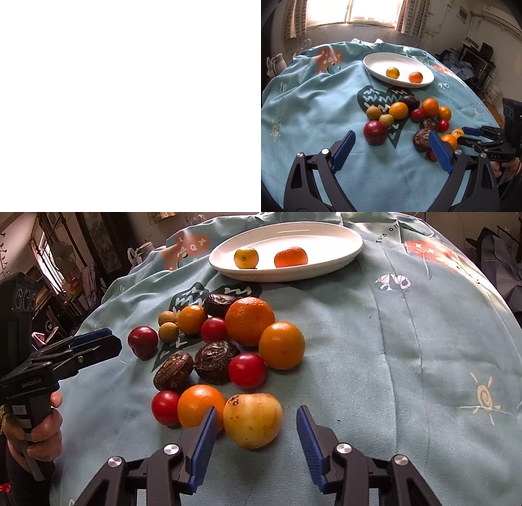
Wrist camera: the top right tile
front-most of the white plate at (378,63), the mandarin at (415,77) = The mandarin
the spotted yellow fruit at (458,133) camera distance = 17.2 cm
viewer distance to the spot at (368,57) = 34.3 cm
